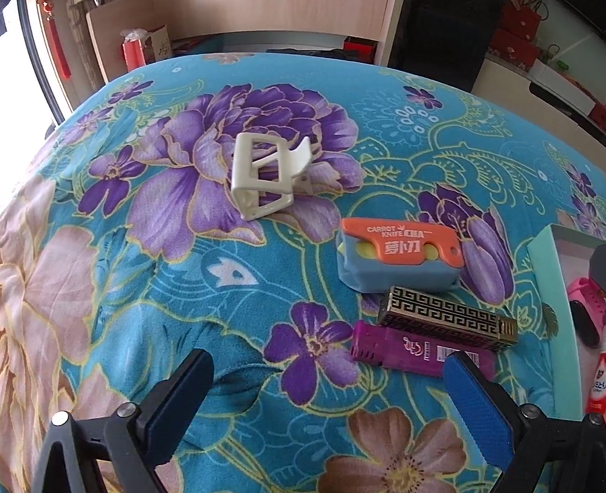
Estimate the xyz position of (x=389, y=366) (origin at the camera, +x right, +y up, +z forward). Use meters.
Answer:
(0.039, -0.055, 0.114)

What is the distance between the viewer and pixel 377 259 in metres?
0.133

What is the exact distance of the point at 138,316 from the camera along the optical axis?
0.130 m

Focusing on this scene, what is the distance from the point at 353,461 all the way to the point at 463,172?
222 mm

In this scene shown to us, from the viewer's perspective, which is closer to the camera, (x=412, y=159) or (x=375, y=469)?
(x=375, y=469)

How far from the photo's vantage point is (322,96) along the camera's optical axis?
0.244 meters

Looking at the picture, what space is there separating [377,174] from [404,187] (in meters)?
0.021

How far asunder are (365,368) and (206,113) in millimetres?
246

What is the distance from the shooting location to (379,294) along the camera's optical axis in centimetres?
14.4

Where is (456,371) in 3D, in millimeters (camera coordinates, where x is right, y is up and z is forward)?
(60, -49, 89)

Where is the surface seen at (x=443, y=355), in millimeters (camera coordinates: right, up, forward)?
(67, -52, 113)

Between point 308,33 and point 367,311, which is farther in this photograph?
point 308,33

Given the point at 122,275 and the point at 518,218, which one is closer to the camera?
the point at 122,275

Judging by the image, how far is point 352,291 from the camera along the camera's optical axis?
0.143 metres

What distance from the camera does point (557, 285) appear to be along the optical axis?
0.397 feet

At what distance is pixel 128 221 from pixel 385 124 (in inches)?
8.66

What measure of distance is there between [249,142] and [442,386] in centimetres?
17.9

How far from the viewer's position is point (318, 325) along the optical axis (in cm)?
13.1

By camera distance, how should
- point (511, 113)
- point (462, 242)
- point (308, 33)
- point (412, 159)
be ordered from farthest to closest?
point (308, 33), point (511, 113), point (412, 159), point (462, 242)

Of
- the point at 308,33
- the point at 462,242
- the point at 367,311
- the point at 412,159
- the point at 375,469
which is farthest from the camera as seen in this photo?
the point at 308,33

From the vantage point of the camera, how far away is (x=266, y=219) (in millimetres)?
167

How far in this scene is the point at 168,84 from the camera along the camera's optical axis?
0.896ft

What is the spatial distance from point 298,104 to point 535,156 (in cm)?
27.2
